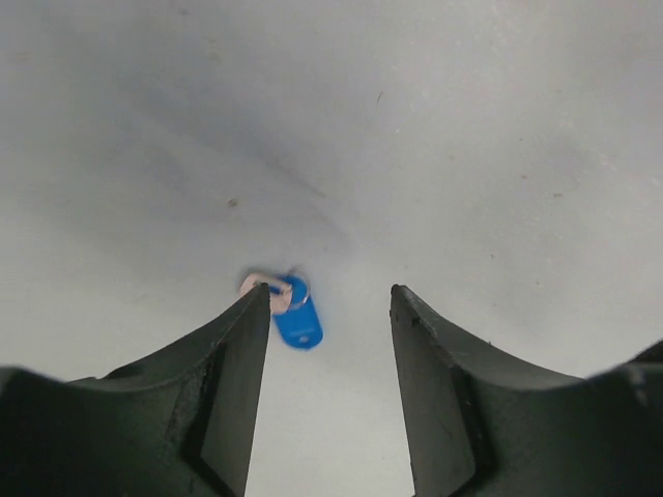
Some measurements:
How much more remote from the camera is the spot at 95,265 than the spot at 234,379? 81 millimetres
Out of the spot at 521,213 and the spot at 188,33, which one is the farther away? the spot at 521,213
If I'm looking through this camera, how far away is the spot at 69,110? 145 millimetres
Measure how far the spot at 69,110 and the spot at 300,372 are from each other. 163 millimetres
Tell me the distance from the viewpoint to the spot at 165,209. 168 millimetres
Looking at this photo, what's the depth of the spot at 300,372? 226 millimetres
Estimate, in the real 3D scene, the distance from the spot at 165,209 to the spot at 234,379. 96 millimetres
